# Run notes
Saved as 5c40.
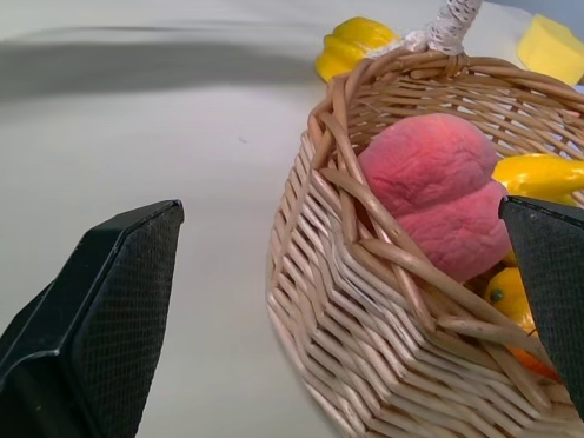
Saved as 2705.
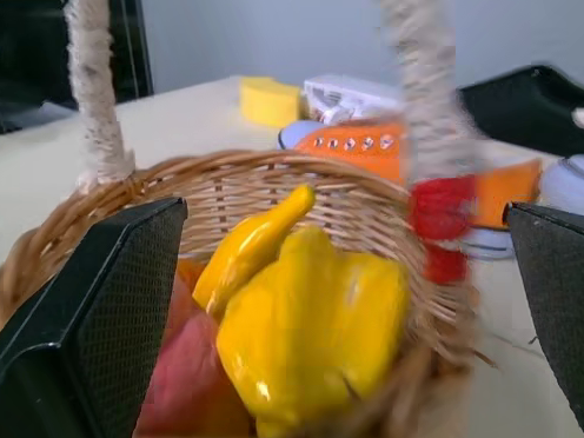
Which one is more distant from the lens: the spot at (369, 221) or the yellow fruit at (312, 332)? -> the spot at (369, 221)
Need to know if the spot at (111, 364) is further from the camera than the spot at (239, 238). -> no
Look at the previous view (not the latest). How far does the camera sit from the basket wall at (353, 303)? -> about 15.8 cm
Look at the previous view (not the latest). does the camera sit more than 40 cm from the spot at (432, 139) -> no
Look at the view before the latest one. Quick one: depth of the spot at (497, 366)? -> about 13.0 cm
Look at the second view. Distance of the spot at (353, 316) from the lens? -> about 16.5 cm
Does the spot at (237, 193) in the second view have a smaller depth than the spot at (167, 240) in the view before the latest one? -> no
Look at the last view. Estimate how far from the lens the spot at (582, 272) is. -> about 7.4 cm
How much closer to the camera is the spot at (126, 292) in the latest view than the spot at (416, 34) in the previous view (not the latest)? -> 17.1 cm
